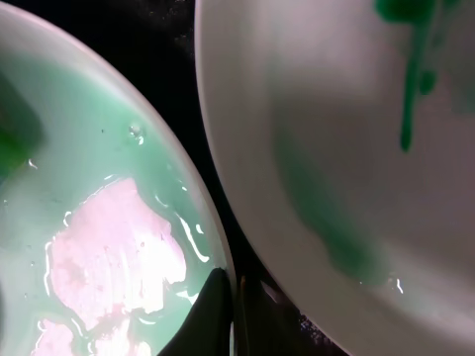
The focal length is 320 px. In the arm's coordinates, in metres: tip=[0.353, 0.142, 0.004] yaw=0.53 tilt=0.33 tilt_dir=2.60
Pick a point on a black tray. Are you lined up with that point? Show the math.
Black tray: at (180, 99)
Going straight down, the gripper lands at: (229, 283)
Offset right in the image ~ -0.016 m
Offset up in the image ~ 0.058 m
Image right, in the arm's axes = (cos(yaw), sin(yaw)) = (cos(0.53), sin(0.53)) = (0.863, 0.506)
Image up, in the arm's axes = (-sin(yaw), cos(yaw)) = (-0.506, 0.863)
Move = offset right * image right + offset up * image up = -0.016 * (0.863, 0.506) + 0.058 * (-0.506, 0.863) = (-0.043, 0.042) m
Goal = tip + move = (0.353, 0.142) + (-0.043, 0.042) = (0.310, 0.184) m
Length of the move = sqrt((-0.043)**2 + 0.042**2) = 0.060 m
Lined up (within 0.02 m)? 0.060 >= 0.02, so no
